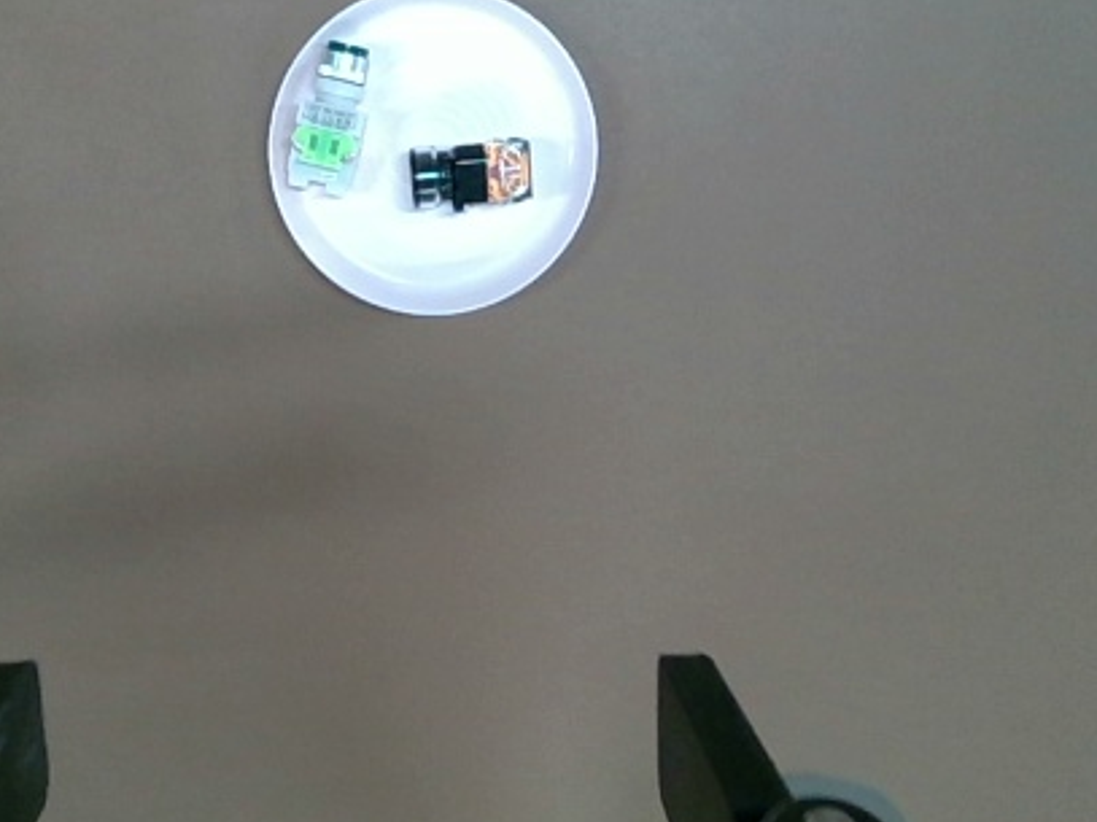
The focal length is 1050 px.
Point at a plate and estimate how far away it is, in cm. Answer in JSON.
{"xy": [470, 71], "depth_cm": 59.2}
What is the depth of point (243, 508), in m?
0.637
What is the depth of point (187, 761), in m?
0.664
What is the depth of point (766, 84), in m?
0.591
